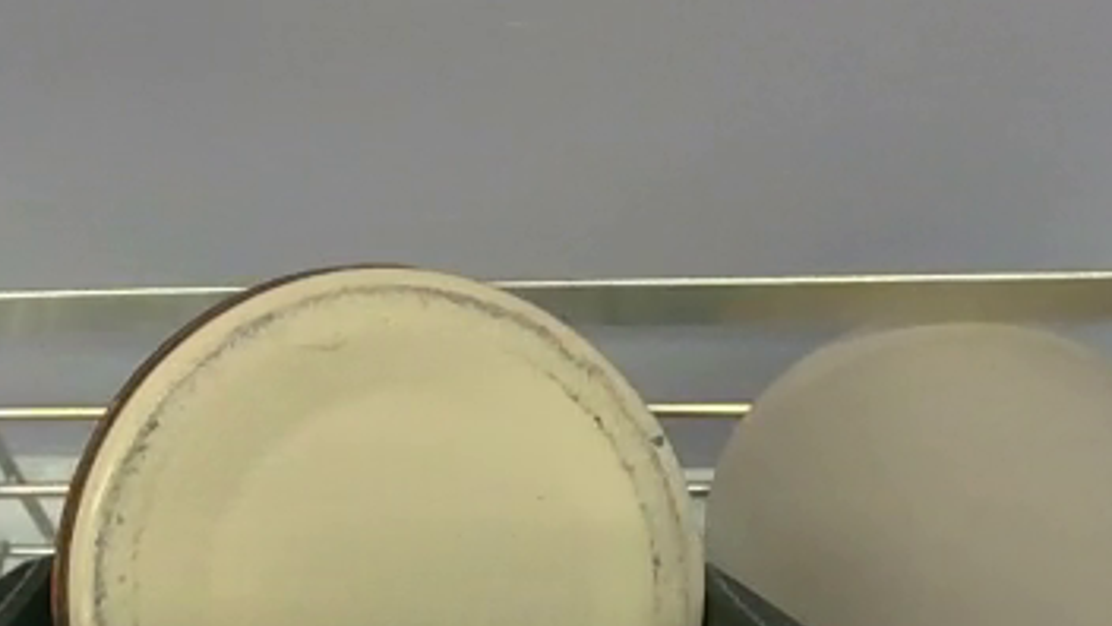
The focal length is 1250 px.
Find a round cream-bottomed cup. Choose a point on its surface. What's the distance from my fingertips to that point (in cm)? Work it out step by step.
Where the fingertips would meet: pixel (373, 596), depth ≈ 14.9 cm
Round cream-bottomed cup: pixel (377, 570), depth ≈ 11.7 cm
Forward = object depth - fingertip depth = 11.7 - 14.9 = -3.2 cm
Right of the fingertips ≈ 0.1 cm
Down from the fingertips ≈ -0.6 cm
Distance = √(forward² + right² + down²) = √((-3.2)² + 0.1² + (-0.6)²) = 3.3 cm
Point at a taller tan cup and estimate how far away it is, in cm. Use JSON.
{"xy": [996, 520], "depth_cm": 16.0}
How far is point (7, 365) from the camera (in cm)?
31.5
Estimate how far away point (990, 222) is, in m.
0.25
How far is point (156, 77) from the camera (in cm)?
23.3
